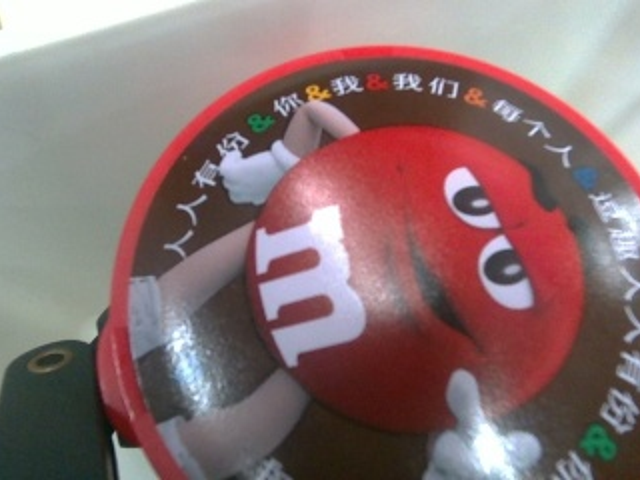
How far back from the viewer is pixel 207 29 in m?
0.06

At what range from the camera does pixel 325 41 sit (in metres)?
0.07

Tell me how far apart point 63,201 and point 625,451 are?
0.277ft

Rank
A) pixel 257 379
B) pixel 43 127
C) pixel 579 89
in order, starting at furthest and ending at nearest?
pixel 579 89 → pixel 43 127 → pixel 257 379

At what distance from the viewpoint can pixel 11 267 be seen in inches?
3.26

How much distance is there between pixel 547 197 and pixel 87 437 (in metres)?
0.05

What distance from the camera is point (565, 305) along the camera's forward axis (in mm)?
43

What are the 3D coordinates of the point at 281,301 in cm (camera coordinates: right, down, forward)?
(-0.4, 0.6, 4.2)

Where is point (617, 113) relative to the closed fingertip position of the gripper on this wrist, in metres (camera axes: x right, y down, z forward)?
(0.070, -0.043, 0.003)

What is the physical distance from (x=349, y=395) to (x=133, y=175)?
0.186 ft

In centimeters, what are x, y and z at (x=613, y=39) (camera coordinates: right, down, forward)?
(6.8, -4.7, 9.9)

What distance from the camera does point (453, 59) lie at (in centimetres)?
5.3

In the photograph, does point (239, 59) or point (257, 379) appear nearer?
point (257, 379)

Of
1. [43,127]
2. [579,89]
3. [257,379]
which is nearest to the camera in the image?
[257,379]

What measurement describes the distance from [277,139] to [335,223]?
0.01m

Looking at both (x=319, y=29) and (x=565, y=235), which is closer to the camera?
(x=565, y=235)

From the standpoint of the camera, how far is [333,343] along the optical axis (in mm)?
41

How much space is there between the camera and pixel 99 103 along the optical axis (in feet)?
0.20

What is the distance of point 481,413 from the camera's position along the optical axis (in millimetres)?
40

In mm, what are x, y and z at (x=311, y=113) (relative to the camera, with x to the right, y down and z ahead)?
(-1, -15, 50)

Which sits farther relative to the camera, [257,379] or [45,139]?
[45,139]

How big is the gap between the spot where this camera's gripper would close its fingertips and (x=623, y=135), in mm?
84

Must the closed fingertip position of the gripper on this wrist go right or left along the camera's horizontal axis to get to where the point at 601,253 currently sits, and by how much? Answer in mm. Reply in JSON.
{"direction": "right", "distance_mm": 20}

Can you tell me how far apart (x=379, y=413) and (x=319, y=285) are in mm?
13

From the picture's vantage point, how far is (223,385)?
3.9 cm
